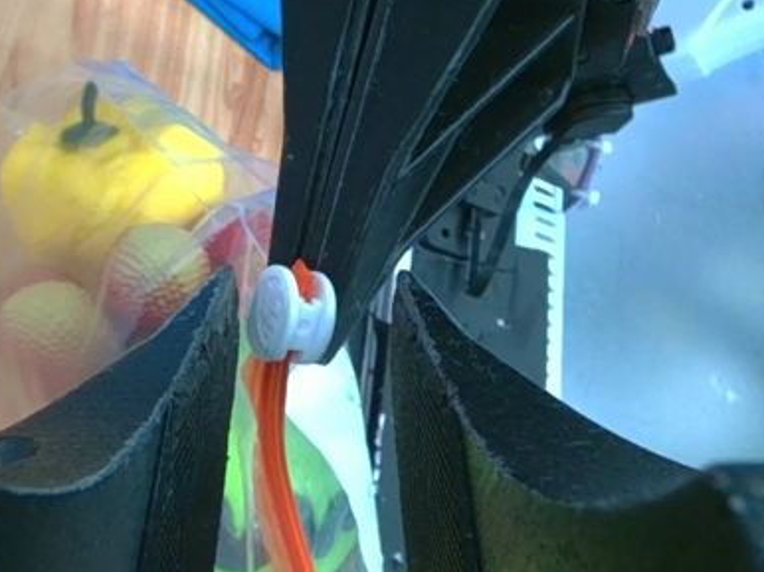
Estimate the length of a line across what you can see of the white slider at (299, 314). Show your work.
Real span ≈ 1.5 cm
Edges: (249, 310), (334, 318)
Span in the image = √((334 - 249)² + (318 - 310)²) = 85 px
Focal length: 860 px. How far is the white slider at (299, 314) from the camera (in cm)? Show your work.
Distance from the camera = focal length × real span / span in the image = 860 × 1.5 / 85 = 15.2 cm
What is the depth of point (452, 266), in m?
0.502
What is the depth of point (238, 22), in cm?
45.8
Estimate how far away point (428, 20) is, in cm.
13.1
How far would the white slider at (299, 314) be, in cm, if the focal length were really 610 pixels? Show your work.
Distance from the camera = focal length × real span / span in the image = 610 × 1.5 / 85 = 10.8 cm
